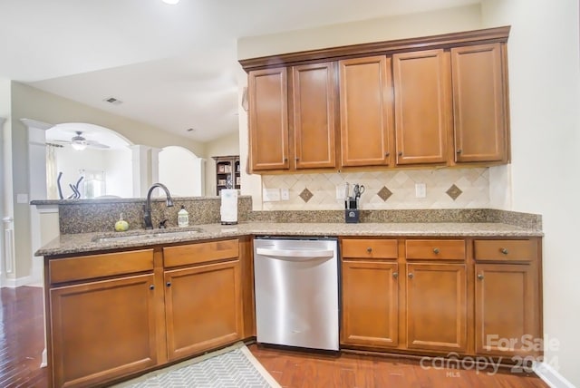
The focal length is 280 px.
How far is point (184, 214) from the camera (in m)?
2.375
